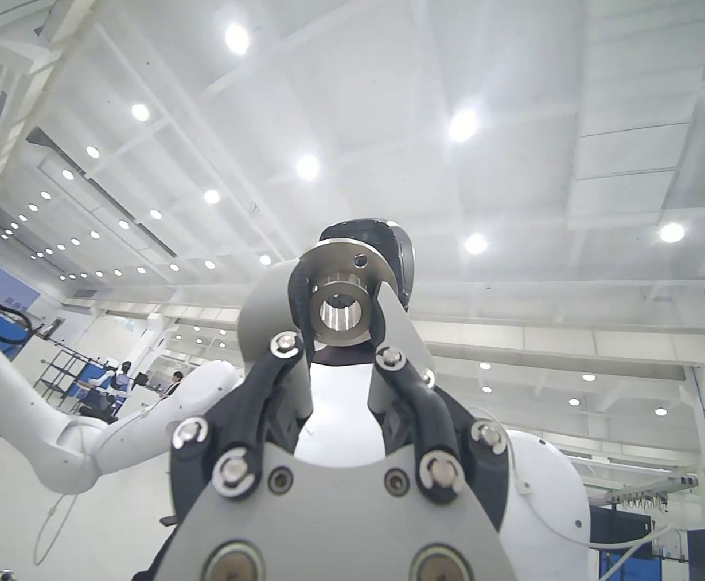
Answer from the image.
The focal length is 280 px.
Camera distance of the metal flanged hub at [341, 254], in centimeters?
Approx. 13 centimeters.
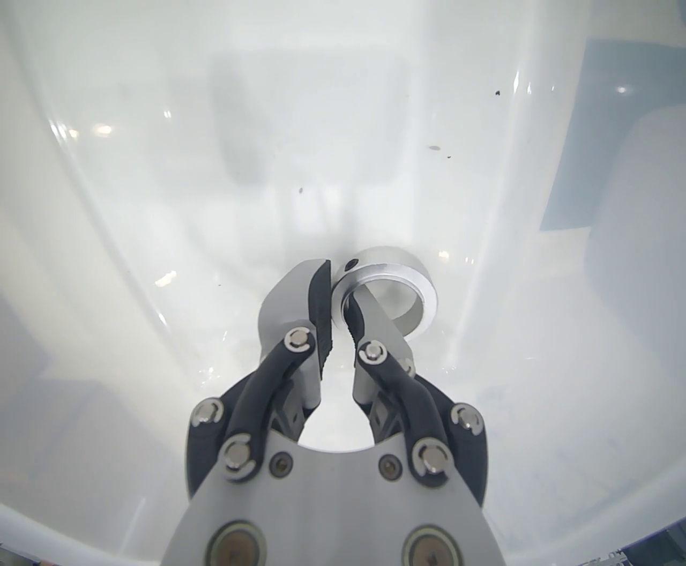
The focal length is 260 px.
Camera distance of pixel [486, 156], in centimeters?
Approx. 9 centimeters.
